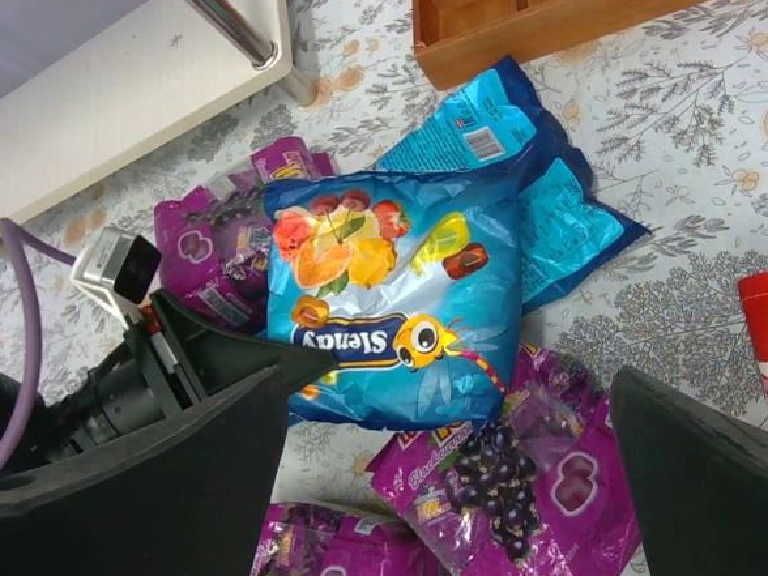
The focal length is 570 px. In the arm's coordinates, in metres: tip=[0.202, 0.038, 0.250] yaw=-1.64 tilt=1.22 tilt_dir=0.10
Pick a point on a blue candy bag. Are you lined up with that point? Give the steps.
Blue candy bag: pixel (395, 294)
Where the gripper would land if lowered straight down: (596, 434)
Error right in the image ≈ -0.110 m
Error up in the image ≈ 0.087 m
Image right, in the arm's axes = (cos(yaw), sin(yaw)) = (cos(-1.64), sin(-1.64)) = (-0.069, -0.998)
Image up, in the arm's axes = (-sin(yaw), cos(yaw)) = (0.998, -0.069)
Move = error right × image right + error up × image up = -0.110 × (-0.069, -0.998) + 0.087 × (0.998, -0.069) = (0.094, 0.104) m
Goal = tip + move = (0.202, 0.038) + (0.094, 0.104) = (0.296, 0.142) m
Length of the move = √(0.094² + 0.104²) = 0.140 m
Lined up (within 0.02 m)? 0.140 ≥ 0.02, so no
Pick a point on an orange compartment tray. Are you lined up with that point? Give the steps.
Orange compartment tray: pixel (519, 20)
Where the gripper would land if lowered straight down: (596, 434)
Error right in the image ≈ -0.035 m
Error up in the image ≈ 0.311 m
Image right, in the arm's axes = (cos(yaw), sin(yaw)) = (cos(-1.64), sin(-1.64)) = (-0.069, -0.998)
Image up, in the arm's axes = (-sin(yaw), cos(yaw)) = (0.998, -0.069)
Move = error right × image right + error up × image up = -0.035 × (-0.069, -0.998) + 0.311 × (0.998, -0.069) = (0.313, 0.013) m
Goal = tip + move = (0.202, 0.038) + (0.313, 0.013) = (0.515, 0.051) m
Length of the move = √(0.313² + 0.013²) = 0.313 m
Lined up (within 0.02 m)? 0.313 ≥ 0.02, so no
